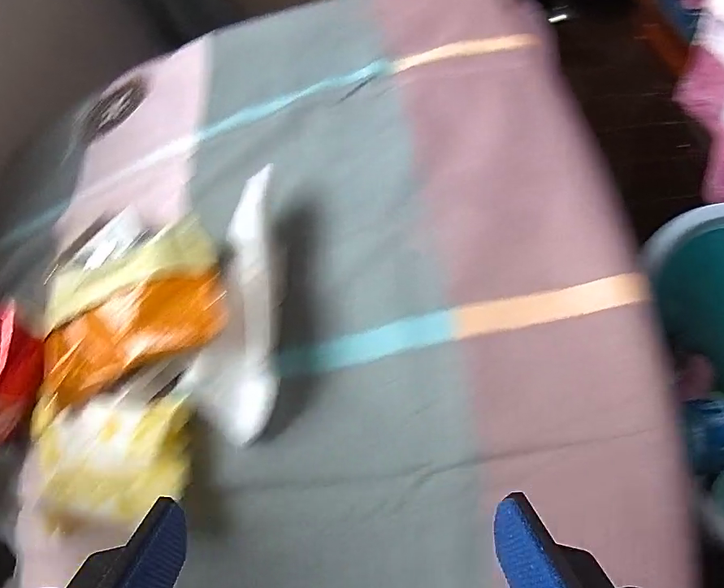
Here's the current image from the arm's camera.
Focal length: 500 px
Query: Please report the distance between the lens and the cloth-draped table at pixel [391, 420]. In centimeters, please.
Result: 22.0 centimeters.
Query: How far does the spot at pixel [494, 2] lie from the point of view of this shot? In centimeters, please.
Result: 35.9 centimeters.
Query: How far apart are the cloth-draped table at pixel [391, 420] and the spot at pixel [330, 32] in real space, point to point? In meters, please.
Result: 0.328 meters.
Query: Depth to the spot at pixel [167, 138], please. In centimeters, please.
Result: 37.9 centimeters.
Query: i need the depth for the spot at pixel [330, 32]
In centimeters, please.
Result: 38.5 centimeters.
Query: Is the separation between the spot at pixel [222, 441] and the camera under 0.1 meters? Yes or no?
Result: No.
